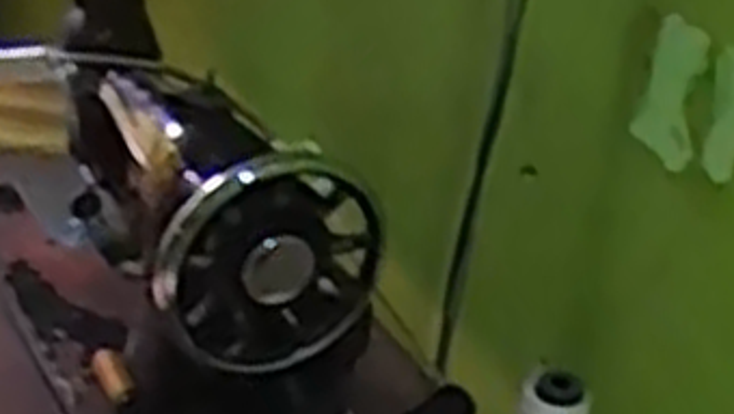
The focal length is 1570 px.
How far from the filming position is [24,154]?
1.317 meters

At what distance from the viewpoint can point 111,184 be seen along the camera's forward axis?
1.221 metres

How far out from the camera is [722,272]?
0.905m

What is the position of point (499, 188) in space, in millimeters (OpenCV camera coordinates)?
(91, -13, 1068)

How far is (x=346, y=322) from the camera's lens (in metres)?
0.952

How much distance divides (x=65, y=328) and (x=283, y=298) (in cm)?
22.9

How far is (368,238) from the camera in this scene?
0.932m

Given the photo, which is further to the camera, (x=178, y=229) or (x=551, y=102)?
(x=551, y=102)

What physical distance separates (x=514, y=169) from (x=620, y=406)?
17.6 centimetres

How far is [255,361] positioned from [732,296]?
11.11 inches

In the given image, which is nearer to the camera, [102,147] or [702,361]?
[702,361]

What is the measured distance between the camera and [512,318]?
1.073 m

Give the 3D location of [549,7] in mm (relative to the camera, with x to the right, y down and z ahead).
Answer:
(116, -127, 993)

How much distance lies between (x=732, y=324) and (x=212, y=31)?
28.85 inches

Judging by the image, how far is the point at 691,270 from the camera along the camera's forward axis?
36.53 inches

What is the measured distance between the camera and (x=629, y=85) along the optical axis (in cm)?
95.9

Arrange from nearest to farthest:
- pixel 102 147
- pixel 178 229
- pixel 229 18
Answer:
pixel 178 229 < pixel 102 147 < pixel 229 18

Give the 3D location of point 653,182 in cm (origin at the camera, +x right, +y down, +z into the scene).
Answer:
(17.5, -1.5, 95.7)

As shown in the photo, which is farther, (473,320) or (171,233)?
(473,320)

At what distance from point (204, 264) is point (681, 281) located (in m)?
0.284

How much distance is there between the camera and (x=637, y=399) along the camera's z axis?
97.7cm

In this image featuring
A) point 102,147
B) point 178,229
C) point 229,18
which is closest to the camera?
point 178,229

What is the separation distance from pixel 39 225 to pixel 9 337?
16.5cm
